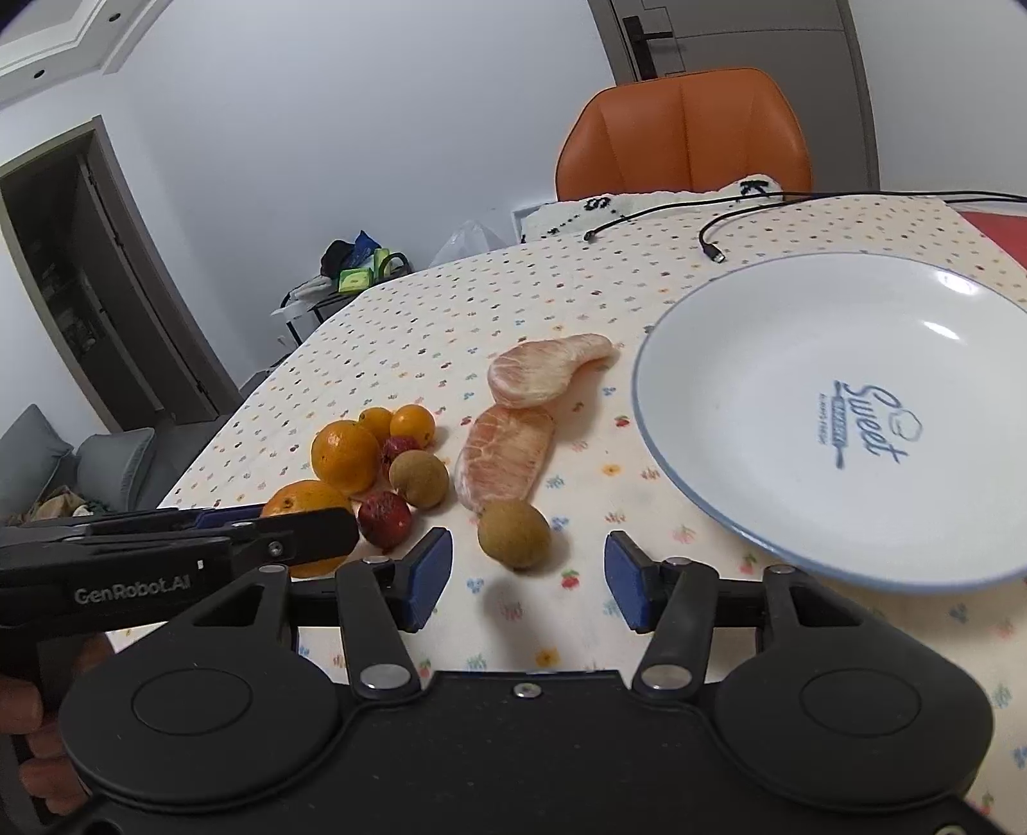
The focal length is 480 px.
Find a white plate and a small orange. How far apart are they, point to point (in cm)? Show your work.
White plate: at (839, 407), depth ≈ 17.8 cm
Small orange: at (411, 421), depth ≈ 25.4 cm
Gap across the image ≈ 19.9 cm
Depth gap = 25.4 - 17.8 = 7.6 cm
Total distance = sqrt(gap across the image^2 + depth gap^2) = sqrt(19.9^2 + 7.6^2) = 21.3 cm
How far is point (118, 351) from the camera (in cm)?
244.9
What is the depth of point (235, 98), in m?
1.47
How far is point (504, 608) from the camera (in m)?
0.17
